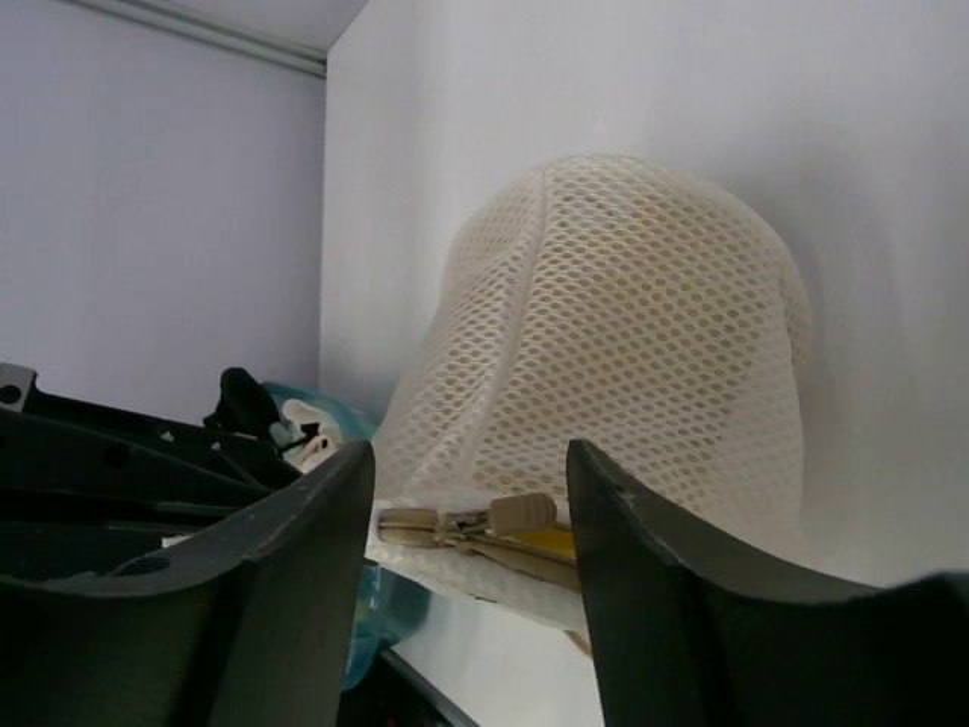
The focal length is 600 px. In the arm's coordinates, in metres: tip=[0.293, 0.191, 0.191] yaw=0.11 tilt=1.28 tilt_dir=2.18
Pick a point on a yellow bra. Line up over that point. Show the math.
Yellow bra: pixel (554, 541)
Spot straight below the gripper: (688, 448)
Offset right in the image ≈ 0.002 m
Offset up in the image ≈ -0.024 m
Image right, in the arm's axes = (cos(yaw), sin(yaw)) = (cos(0.11), sin(0.11)) = (0.994, 0.110)
Image up, in the arm's axes = (-sin(yaw), cos(yaw)) = (-0.110, 0.994)
Move = offset right · image right + offset up · image up = 0.002 · (0.994, 0.110) + (-0.024) · (-0.110, 0.994) = (0.005, -0.024) m
New position = tip + move = (0.293, 0.191) + (0.005, -0.024) = (0.298, 0.167) m
Distance to move = √(0.005² + (-0.024)²) = 0.025 m
Already lined up (within 0.02 m)? 0.025 ≥ 0.02, so no
